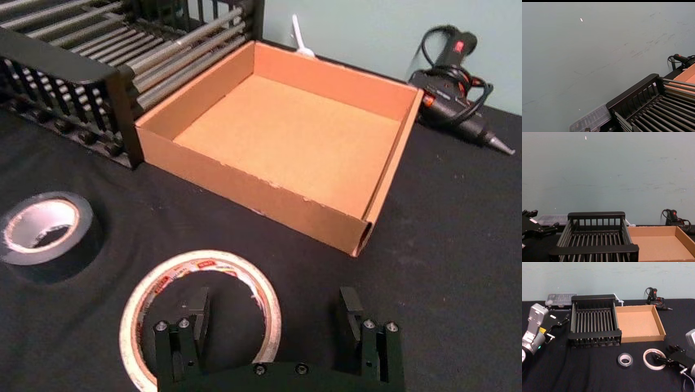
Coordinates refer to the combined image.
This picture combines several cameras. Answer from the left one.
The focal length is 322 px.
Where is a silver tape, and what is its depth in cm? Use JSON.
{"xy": [58, 260], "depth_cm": 19.3}
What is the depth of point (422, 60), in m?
0.398
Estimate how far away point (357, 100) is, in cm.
35.8
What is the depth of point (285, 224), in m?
0.243
